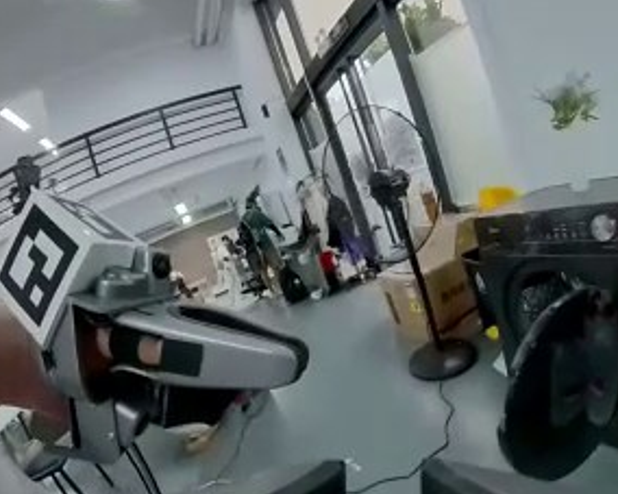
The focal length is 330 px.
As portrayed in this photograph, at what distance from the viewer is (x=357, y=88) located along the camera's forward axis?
326.6 centimetres

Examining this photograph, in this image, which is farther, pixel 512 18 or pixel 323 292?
pixel 323 292

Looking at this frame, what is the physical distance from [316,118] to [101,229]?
14.588 ft

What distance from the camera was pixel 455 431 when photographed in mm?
1150

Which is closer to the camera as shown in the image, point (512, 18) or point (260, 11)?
point (512, 18)

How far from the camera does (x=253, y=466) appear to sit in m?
1.459

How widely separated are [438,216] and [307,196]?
89.15 inches

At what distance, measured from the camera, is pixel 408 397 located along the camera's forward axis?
153.9 cm

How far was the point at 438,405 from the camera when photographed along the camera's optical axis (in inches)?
53.82

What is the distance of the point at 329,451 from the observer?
1.373m

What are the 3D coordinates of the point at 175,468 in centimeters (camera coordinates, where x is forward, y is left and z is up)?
(167.5, 85.4, -126.3)

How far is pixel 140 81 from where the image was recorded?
17.001 ft

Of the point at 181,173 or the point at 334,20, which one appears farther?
the point at 181,173

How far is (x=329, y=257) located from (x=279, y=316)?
3.191ft

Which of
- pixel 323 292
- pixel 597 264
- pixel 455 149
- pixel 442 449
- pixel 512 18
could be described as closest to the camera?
pixel 597 264

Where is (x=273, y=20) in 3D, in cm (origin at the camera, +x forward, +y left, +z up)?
(457.2, 62.2, 330.0)

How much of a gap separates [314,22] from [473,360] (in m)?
3.833

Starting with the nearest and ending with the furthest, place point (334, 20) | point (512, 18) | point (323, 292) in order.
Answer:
point (512, 18) → point (334, 20) → point (323, 292)

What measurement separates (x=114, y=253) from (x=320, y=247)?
4.118 metres

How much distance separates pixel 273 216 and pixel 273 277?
0.999 metres

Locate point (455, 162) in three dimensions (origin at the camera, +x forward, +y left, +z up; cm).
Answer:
(239.8, -110.7, 69.2)

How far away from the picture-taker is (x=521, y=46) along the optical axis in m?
1.309

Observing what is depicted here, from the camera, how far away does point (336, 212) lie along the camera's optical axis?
396.0 centimetres
